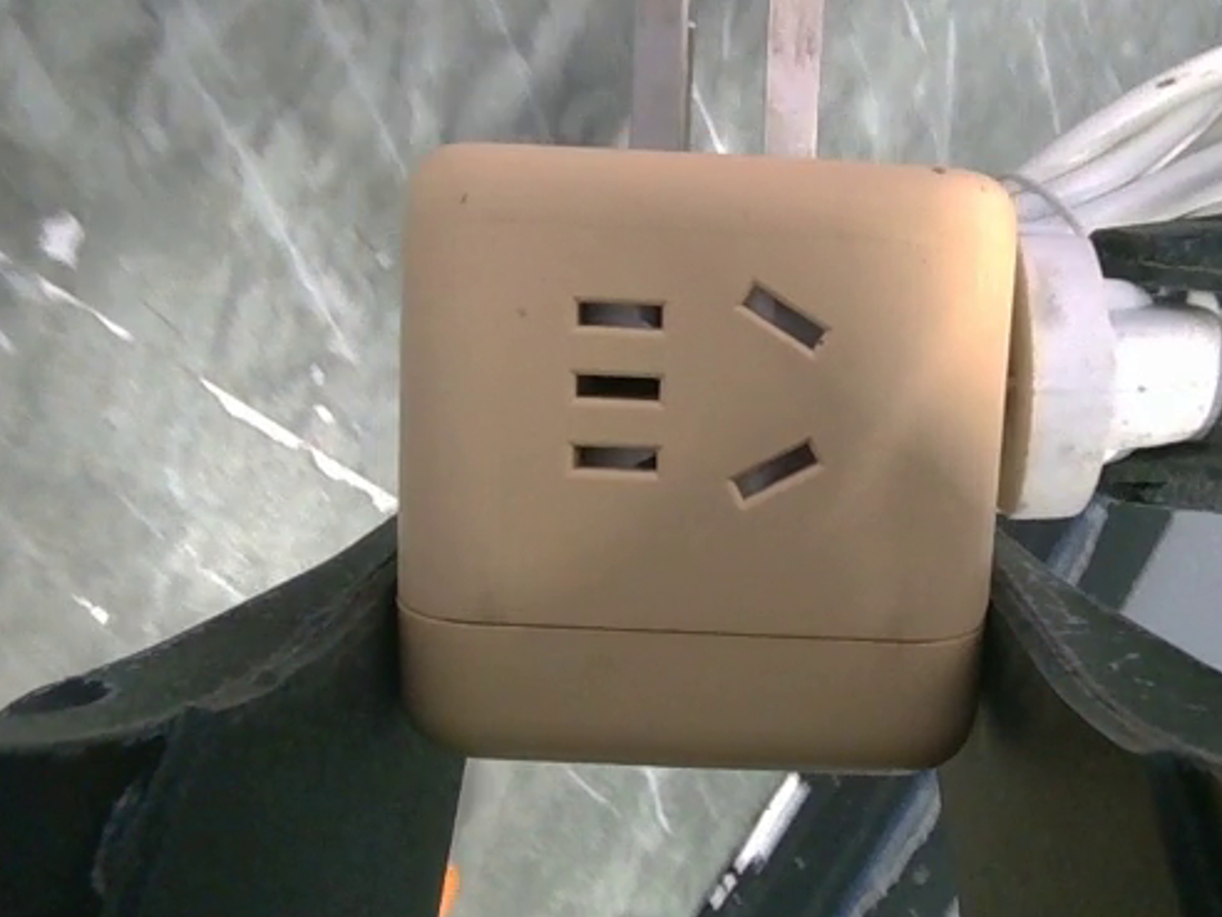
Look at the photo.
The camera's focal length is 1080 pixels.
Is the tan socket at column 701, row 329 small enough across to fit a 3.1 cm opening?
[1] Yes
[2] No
2
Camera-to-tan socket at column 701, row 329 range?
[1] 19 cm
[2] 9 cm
2
